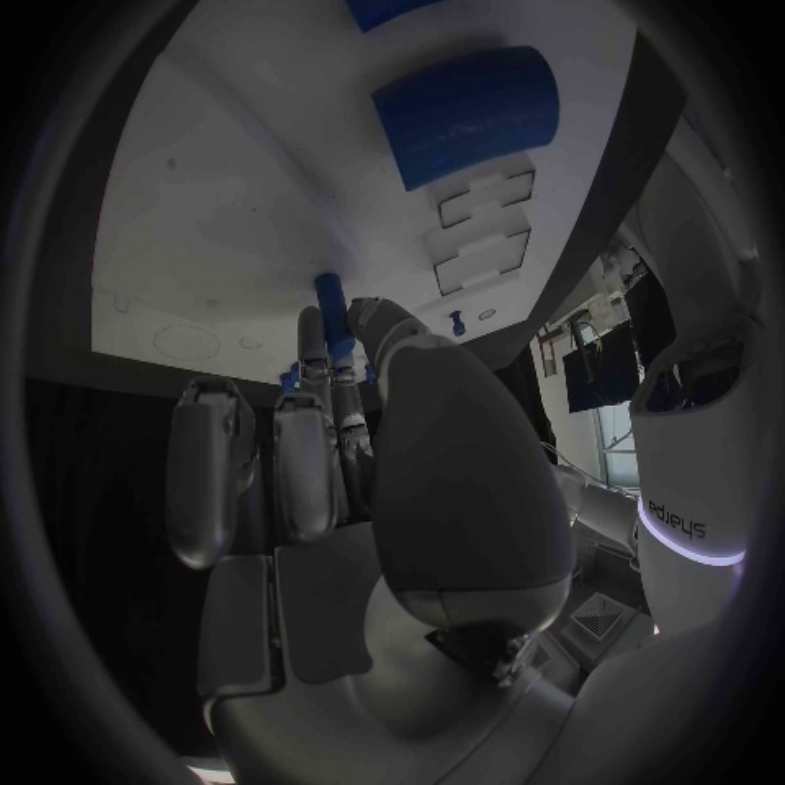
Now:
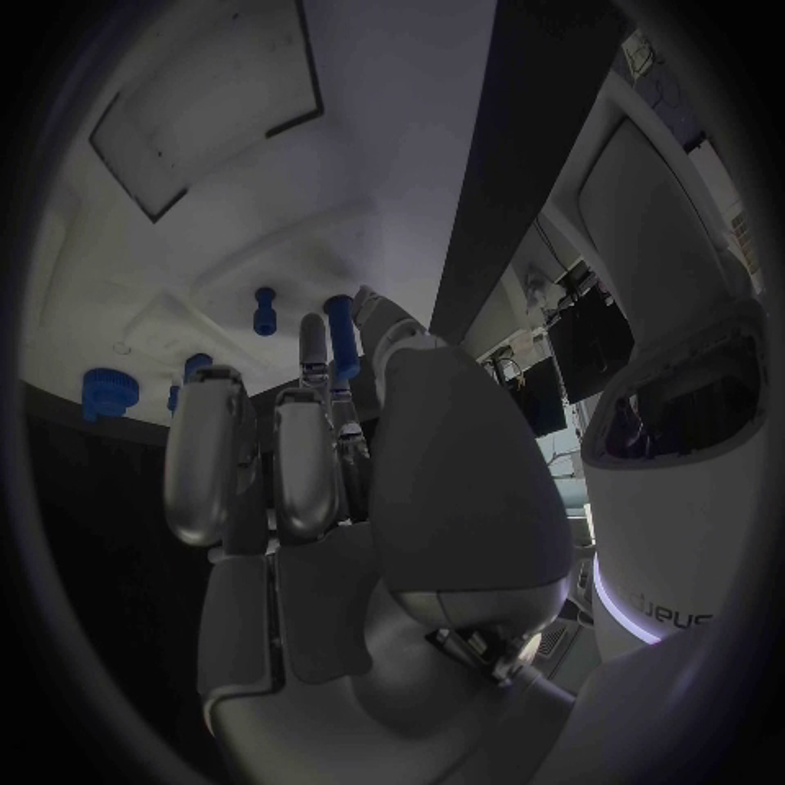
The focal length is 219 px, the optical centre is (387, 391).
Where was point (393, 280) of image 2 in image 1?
[516, 297]
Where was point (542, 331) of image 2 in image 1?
[619, 294]
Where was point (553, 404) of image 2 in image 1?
[629, 367]
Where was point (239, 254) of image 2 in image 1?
[451, 296]
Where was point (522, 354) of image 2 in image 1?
[600, 318]
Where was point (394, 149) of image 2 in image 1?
[532, 251]
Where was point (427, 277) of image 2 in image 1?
[534, 293]
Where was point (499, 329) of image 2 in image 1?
[577, 293]
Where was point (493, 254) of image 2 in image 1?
[573, 275]
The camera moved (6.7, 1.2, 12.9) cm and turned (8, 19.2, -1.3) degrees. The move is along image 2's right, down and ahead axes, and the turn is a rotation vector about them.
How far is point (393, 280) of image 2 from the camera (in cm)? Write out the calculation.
Match in image 1: (516, 297)
Lens distortion: too large to triangulate
Depth ≈ 15.1 cm
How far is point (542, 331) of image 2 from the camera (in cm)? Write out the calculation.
Match in image 1: (619, 294)
Lens distortion: too large to triangulate
Depth ≈ 106.2 cm
